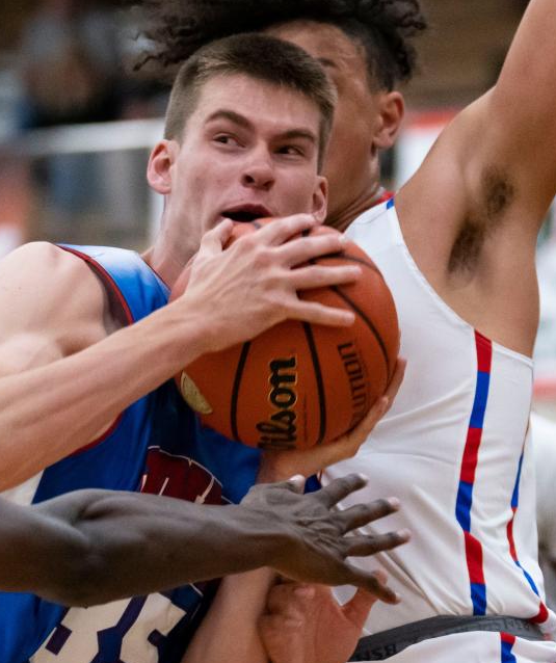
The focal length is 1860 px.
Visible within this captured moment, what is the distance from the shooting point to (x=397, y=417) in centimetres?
362

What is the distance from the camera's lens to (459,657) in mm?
3565

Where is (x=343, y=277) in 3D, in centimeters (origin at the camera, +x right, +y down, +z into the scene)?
(11, -9, 325)

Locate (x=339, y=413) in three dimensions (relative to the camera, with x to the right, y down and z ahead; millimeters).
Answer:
(109, 145, 3300)

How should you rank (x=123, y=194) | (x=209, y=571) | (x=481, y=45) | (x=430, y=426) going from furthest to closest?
1. (x=481, y=45)
2. (x=123, y=194)
3. (x=430, y=426)
4. (x=209, y=571)

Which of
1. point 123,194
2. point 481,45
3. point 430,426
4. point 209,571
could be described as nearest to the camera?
point 209,571

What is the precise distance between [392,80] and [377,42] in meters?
0.09

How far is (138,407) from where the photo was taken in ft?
11.7

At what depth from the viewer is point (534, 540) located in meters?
3.86

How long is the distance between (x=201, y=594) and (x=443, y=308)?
74 centimetres

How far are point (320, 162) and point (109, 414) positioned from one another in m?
0.81

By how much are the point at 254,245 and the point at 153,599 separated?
76 cm

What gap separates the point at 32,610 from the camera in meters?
3.44

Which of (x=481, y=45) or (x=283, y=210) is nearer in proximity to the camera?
(x=283, y=210)

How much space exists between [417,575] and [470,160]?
0.82 m

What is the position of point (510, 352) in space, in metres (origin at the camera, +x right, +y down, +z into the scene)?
(0.45, 0.04, 3.63)

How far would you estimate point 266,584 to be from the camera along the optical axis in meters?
3.56

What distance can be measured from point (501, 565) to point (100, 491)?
3.11ft

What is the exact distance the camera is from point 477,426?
3.60 m

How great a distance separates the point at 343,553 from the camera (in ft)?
10.5

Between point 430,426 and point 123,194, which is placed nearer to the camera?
point 430,426

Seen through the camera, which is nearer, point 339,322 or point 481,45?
point 339,322

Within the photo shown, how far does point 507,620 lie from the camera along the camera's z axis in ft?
11.9
